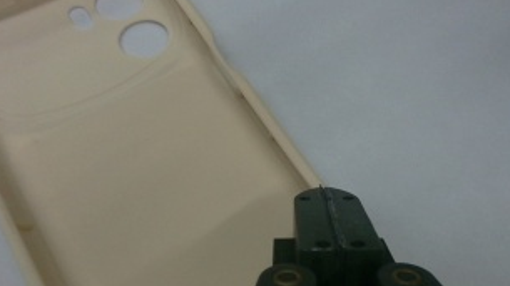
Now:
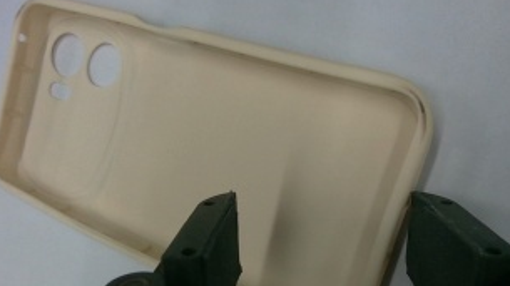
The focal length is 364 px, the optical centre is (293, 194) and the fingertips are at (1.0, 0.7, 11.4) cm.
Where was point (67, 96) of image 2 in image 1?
[83, 29]
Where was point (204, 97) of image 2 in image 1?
[212, 138]
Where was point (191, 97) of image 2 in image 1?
[200, 129]
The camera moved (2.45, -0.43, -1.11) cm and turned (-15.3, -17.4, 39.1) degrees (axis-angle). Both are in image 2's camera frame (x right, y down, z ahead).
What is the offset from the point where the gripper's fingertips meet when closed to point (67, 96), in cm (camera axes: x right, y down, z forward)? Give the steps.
Match in image 1: (83, 29)
Lens distortion: small
With the camera's turn undone = (83, 29) rotated by (15.3, 17.4, -39.1) degrees = (111, 76)
Disparity in x = 111 - 67 = 44 px
Pixels from centre = 111 - 293 = -182 px
Depth = (focal length · move right - pixels from centre · move ahead) / disparity = (364 · 2.45 - (-182) · (-1.11)) / 44 = (891.8 - 202.02) / 44 = 689.78 / 44 = 15.7 cm
Right of the camera ≈ -9.9 cm
Down from the camera ≈ -4.3 cm
Offset = (right, down, depth) - fingertips = (-9.9, -4.3, 15.7) - (1.0, 0.7, 11.4) = (-10.9, -5.0, 4.3) cm
If I closed now, would that point be between the fingertips? no
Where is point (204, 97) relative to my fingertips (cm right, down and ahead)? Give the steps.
Match in image 1: (212, 138)
Lens distortion: small
With the camera's turn undone = (212, 138) rotated by (15.3, 17.4, -39.1) degrees = (264, 73)
Disparity in x = 264 - 204 = 60 px
Pixels from centre = 264 - 293 = -29 px
Depth = (focal length · move right - pixels from centre · move ahead) / disparity = (364 · 2.45 - (-29) · (-1.11)) / 60 = (891.8 - 32.19) / 60 = 859.61 / 60 = 14.3 cm
Right of the camera = (x - centre x) · depth / focal length = (204 - 293) · 14.3 / 364 = -3.5 cm
Down from the camera = (y - centre y) · depth / focal length = (97 - 194) · 14.3 / 364 = -3.8 cm
Offset = (right, down, depth) - fingertips = (-3.5, -3.8, 14.3) - (1.0, 0.7, 11.4) = (-4.5, -4.5, 2.9) cm
If I closed now, would that point be between the fingertips? no
